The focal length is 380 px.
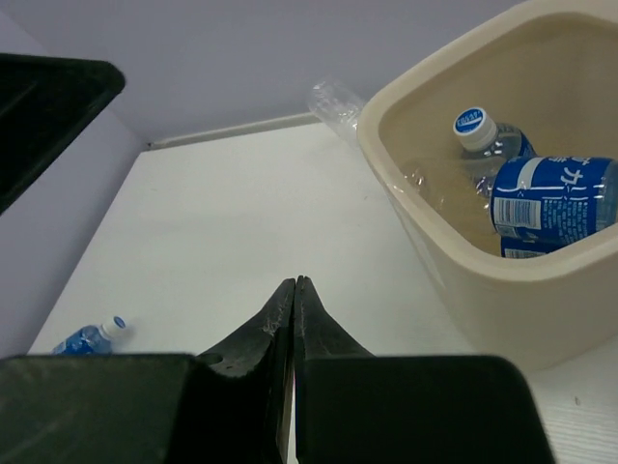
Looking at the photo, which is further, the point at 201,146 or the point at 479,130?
the point at 201,146

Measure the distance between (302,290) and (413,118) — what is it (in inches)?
8.90

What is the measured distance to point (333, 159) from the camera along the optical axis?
0.668 meters

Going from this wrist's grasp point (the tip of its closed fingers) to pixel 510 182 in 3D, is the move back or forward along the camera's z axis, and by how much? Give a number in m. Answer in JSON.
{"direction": "forward", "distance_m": 0.118}

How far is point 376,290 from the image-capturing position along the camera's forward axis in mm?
501

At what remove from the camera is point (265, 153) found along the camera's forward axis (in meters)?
0.753

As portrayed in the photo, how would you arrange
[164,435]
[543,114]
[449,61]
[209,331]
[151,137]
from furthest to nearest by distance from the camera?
[151,137] > [209,331] > [543,114] > [449,61] > [164,435]

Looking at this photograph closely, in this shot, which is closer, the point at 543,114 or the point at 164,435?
the point at 164,435

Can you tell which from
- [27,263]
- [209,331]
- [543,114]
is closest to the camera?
[543,114]

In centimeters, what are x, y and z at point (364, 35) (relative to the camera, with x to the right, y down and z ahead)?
(8.9, -33.0, 62.7)

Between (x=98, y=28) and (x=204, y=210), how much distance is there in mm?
438

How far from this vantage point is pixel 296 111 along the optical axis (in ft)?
2.696

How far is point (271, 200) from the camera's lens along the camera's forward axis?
67.3 cm

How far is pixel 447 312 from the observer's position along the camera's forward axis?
1.462 ft

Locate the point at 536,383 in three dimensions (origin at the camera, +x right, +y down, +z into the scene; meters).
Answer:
(0.226, 0.149, 0.378)

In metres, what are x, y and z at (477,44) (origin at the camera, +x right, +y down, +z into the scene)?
(0.128, -0.146, 0.291)

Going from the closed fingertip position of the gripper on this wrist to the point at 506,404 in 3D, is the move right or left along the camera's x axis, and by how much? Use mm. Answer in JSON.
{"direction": "right", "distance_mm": 21}

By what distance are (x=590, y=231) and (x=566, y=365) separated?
0.684 ft

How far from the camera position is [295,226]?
2.027 ft

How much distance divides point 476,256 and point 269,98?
700mm

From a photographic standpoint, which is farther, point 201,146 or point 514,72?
point 201,146

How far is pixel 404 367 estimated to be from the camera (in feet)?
0.110

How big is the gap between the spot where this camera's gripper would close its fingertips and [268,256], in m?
0.461

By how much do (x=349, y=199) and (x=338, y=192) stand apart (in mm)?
26

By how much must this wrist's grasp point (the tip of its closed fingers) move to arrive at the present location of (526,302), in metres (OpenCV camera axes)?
(0.134, 0.021, 0.077)

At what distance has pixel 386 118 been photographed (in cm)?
28.9

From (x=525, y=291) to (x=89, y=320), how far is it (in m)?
0.733
